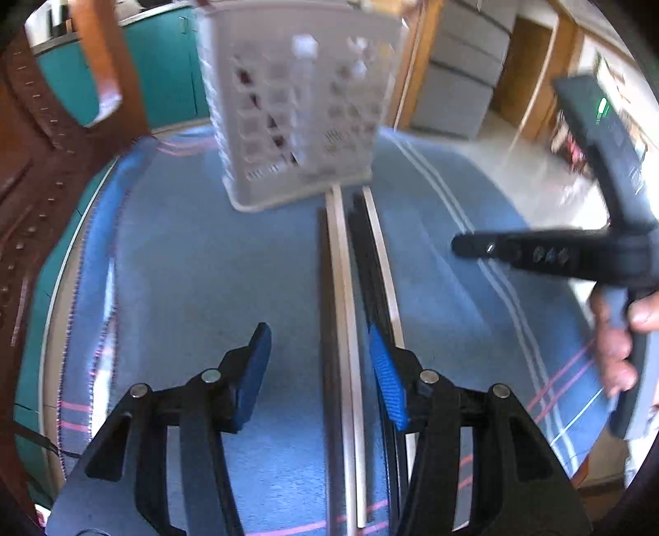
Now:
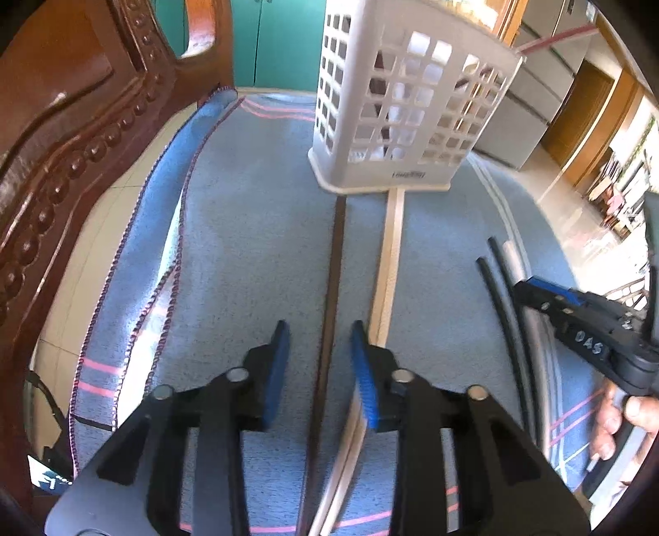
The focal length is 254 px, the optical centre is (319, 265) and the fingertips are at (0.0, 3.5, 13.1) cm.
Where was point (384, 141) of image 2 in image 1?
[280, 149]
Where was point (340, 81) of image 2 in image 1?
[217, 107]
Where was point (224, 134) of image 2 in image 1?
[145, 182]
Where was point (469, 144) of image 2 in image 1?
[374, 127]
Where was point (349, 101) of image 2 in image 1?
[228, 123]
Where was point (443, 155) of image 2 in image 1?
[348, 146]
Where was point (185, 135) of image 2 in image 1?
[113, 192]
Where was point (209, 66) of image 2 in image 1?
[121, 123]
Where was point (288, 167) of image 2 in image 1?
[208, 197]
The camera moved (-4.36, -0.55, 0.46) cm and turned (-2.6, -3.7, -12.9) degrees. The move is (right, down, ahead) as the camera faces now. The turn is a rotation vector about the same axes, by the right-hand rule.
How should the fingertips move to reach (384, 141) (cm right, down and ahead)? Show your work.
In image 1: (280, 149)
Lens distortion: too large to triangulate
Depth by eye ≈ 15.4 cm
Right of the camera ≈ 4.5 cm
Down from the camera ≈ -8.5 cm
From the fingertips = (right, down, depth) - fingertips = (4.5, -8.5, 15.4) - (0.0, 3.5, 13.1) = (4.5, -12.0, 2.3) cm
Between the fingers? no
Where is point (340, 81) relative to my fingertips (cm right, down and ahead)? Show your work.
In image 1: (217, 107)
Lens distortion: too large to triangulate
Depth by eye ≈ 11.9 cm
Right of the camera ≈ 1.2 cm
Down from the camera ≈ -10.7 cm
From the fingertips = (right, down, depth) - fingertips = (1.2, -10.7, 11.9) - (0.0, 3.5, 13.1) = (1.2, -14.2, -1.2) cm
Between the fingers? no
